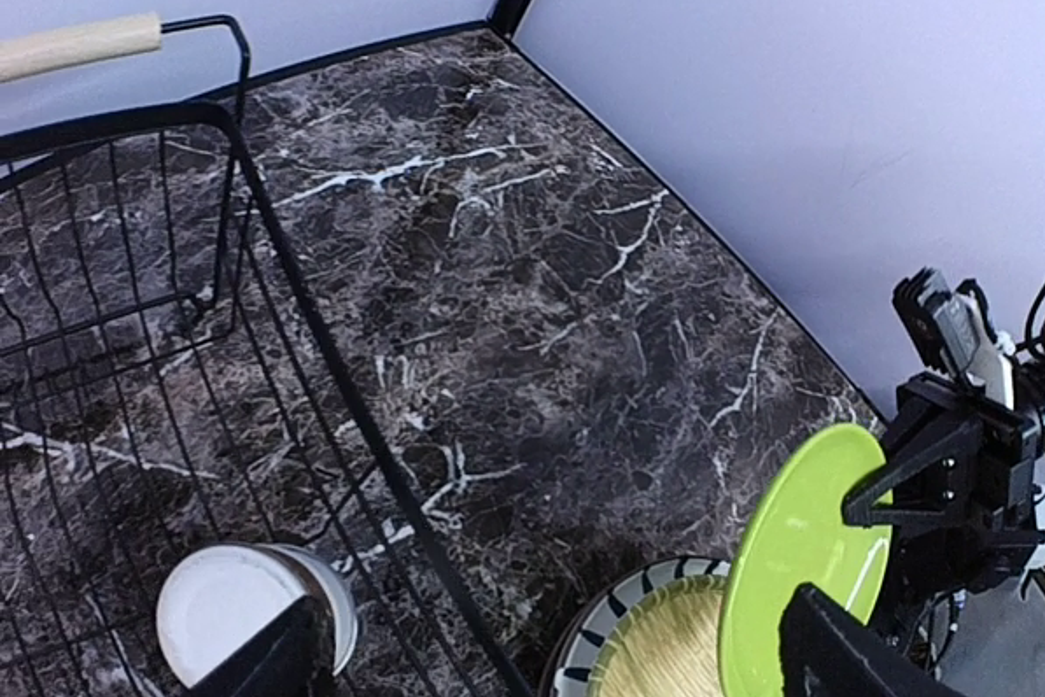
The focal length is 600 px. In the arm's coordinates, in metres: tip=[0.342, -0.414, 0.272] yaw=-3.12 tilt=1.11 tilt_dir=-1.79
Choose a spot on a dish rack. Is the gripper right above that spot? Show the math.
Dish rack: at (184, 412)
Spot straight below the gripper: (358, 664)
Offset right in the picture ≈ -0.124 m
Offset up in the picture ≈ 0.127 m
Picture right, in the arm's axes = (cos(yaw), sin(yaw)) = (cos(-3.12), sin(-3.12)) = (-1.000, -0.022)
Picture up, in the arm's axes = (-sin(yaw), cos(yaw)) = (0.022, -1.000)
Move = offset right · picture right + offset up · picture up = -0.124 · (-1.000, -0.022) + 0.127 · (0.022, -1.000) = (0.127, -0.124) m
Goal = tip + move = (0.342, -0.414) + (0.127, -0.124) = (0.469, -0.538) m
Distance to move = √(0.127² + (-0.124)²) = 0.177 m
Lined up (within 0.02 m)? 0.177 ≥ 0.02, so no
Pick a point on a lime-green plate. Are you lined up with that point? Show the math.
Lime-green plate: at (799, 540)
Spot straight below the gripper: (358, 664)
Offset right in the picture ≈ 0.182 m
Offset up in the picture ≈ 0.053 m
Picture right, in the arm's axes = (cos(yaw), sin(yaw)) = (cos(-3.12), sin(-3.12)) = (-1.000, -0.022)
Picture up, in the arm's axes = (-sin(yaw), cos(yaw)) = (0.022, -1.000)
Move = offset right · picture right + offset up · picture up = 0.182 · (-1.000, -0.022) + 0.053 · (0.022, -1.000) = (-0.181, -0.057) m
Goal = tip + move = (0.342, -0.414) + (-0.181, -0.057) = (0.161, -0.471) m
Distance to move = √((-0.181)² + (-0.057)²) = 0.190 m
Lined up (within 0.02 m)? 0.190 ≥ 0.02, so no
